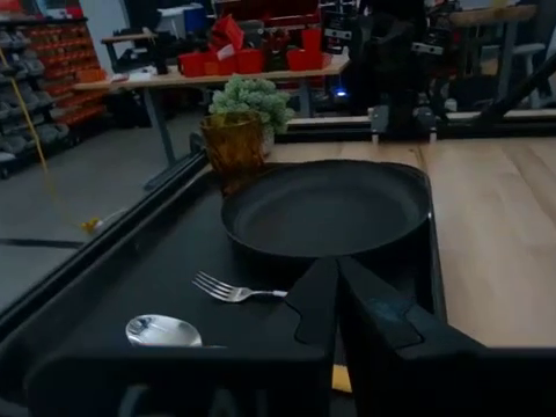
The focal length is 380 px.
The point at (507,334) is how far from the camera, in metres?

Around 0.282 metres

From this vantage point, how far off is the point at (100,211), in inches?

Around 114.7 inches

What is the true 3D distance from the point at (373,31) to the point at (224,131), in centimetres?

Around 25.5 centimetres

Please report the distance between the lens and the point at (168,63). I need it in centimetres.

Around 286.3 centimetres

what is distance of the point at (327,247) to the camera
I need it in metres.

Around 0.424 metres

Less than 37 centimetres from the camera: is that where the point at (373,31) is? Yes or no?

No

